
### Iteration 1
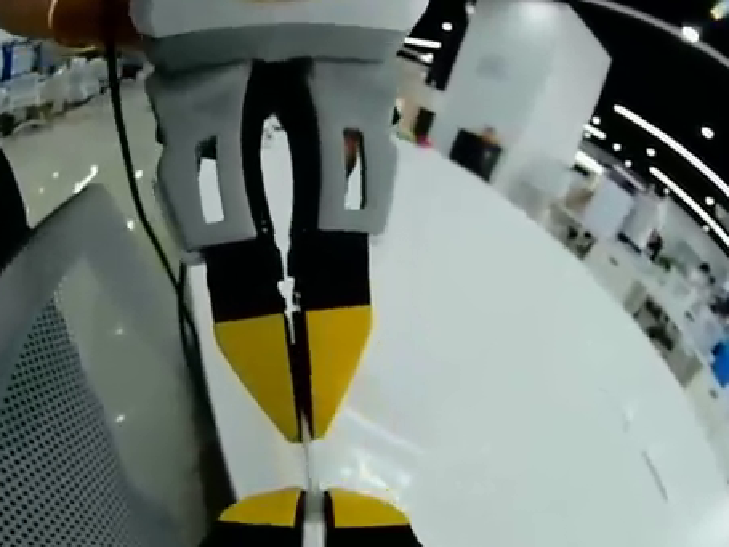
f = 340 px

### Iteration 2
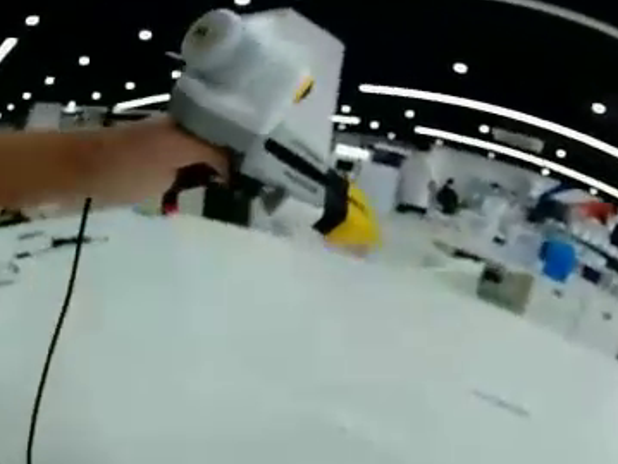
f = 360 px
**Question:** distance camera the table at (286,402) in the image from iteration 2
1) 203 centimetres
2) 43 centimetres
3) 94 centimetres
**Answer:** 2

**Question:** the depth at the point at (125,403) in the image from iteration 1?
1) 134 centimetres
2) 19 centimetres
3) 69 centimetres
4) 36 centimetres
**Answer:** 2

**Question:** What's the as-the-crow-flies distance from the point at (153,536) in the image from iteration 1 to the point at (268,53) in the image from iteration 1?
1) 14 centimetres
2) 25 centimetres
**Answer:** 2

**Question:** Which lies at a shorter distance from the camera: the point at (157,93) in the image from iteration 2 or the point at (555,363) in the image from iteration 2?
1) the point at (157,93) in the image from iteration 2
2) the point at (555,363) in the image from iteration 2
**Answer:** 2

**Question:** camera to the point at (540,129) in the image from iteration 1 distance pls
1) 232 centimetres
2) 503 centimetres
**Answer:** 1

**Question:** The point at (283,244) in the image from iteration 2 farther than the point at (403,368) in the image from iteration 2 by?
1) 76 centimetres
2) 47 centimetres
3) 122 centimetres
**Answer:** 1

